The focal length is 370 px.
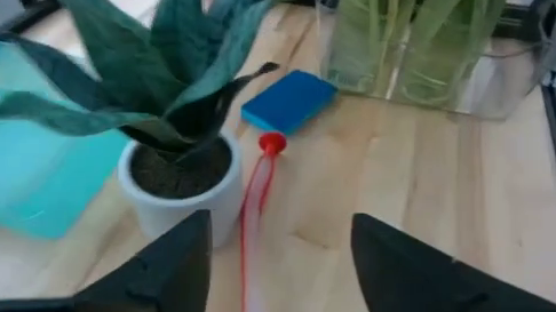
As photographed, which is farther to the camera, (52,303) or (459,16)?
(459,16)

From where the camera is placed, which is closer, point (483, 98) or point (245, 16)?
point (245, 16)

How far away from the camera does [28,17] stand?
1.797 feet

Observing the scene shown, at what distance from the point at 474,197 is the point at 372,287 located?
0.312m

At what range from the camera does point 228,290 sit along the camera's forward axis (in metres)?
0.285

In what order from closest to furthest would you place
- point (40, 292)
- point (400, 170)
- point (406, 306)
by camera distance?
1. point (406, 306)
2. point (40, 292)
3. point (400, 170)

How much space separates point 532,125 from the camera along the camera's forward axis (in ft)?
1.423

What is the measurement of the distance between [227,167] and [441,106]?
0.285 metres

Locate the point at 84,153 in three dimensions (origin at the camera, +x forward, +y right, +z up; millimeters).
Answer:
(375, -204, 3)

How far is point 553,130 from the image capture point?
42.8 cm

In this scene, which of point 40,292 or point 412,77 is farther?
point 412,77

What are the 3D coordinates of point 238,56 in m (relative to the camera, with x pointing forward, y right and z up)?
(0.198, -0.021, 0.053)

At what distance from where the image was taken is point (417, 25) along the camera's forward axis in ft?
1.314

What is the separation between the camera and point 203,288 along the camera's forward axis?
89 millimetres

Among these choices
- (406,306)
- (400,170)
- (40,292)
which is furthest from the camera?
(400,170)

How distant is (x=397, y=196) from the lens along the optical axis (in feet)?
1.169

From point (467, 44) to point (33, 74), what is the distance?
51.9cm

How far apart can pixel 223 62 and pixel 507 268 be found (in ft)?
0.919

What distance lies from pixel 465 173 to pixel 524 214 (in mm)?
61

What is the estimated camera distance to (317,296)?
11.25 inches

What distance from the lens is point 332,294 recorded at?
288 millimetres

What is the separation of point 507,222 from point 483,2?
208 millimetres

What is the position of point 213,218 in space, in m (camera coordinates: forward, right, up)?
(0.275, -0.049, -0.047)
